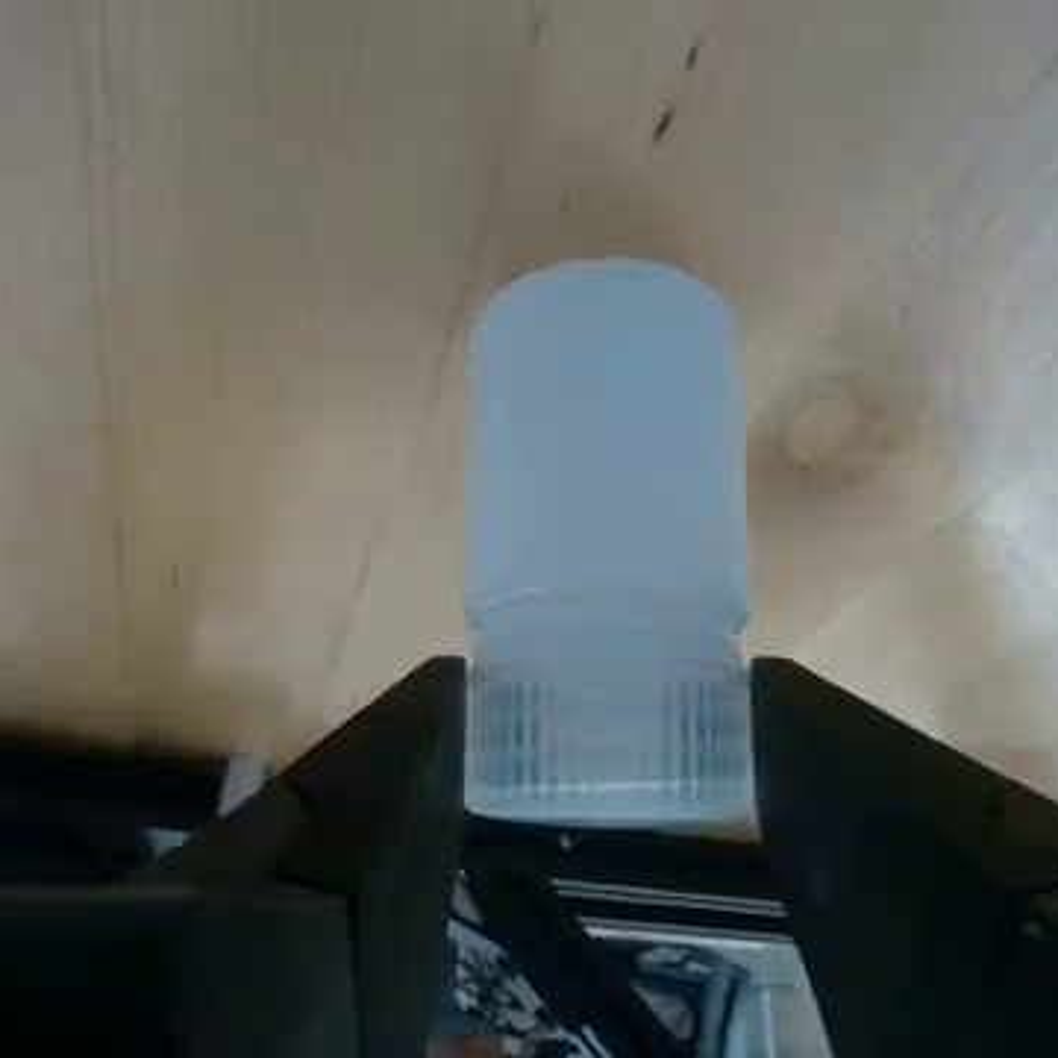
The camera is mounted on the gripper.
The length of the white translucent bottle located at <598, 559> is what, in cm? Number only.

6.4

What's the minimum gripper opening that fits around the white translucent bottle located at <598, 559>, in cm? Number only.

3.2

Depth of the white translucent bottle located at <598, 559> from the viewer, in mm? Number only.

99

